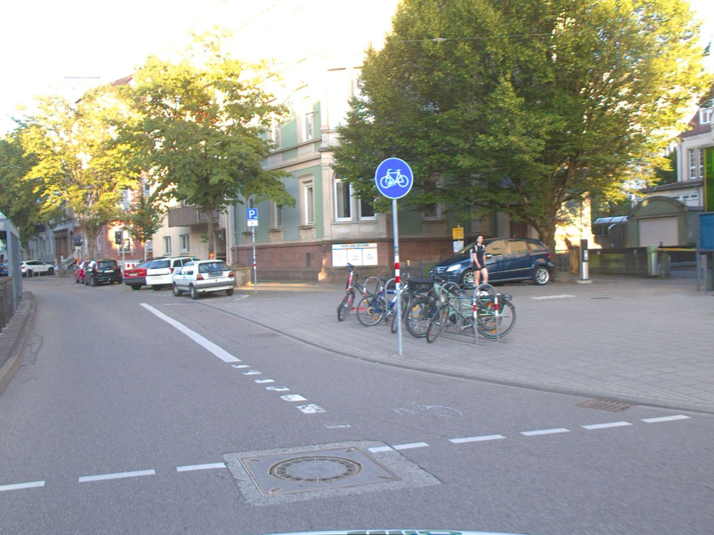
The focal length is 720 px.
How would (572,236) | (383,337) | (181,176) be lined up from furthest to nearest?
(572,236)
(181,176)
(383,337)

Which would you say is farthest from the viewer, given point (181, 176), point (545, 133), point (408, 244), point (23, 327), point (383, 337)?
point (408, 244)

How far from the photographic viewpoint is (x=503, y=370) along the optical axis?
9.60 metres

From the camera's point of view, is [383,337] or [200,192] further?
[200,192]

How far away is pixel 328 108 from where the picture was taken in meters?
32.1

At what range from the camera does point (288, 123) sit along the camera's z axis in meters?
32.5

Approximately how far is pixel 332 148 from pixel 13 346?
67.8ft

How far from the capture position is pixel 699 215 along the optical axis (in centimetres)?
1946

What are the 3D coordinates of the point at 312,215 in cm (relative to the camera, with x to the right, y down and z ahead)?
(-224, -249, 3615)

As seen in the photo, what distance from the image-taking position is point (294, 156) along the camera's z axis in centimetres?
3642

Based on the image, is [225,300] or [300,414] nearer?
[300,414]

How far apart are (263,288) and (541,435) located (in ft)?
85.4

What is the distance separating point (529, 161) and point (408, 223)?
33.0ft

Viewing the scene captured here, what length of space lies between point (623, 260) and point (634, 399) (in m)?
23.9

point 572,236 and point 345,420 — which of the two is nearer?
point 345,420

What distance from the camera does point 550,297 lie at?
19.6 meters

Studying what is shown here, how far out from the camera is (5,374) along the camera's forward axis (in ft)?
31.9

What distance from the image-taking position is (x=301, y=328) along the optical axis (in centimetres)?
1592

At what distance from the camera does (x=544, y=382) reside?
8798 mm

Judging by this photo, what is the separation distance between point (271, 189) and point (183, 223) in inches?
544

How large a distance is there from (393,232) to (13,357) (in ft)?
74.8

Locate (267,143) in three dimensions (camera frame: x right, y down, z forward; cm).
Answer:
(-458, -602, 3674)

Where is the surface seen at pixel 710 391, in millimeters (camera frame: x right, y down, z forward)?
(3894, 1305, 7897)
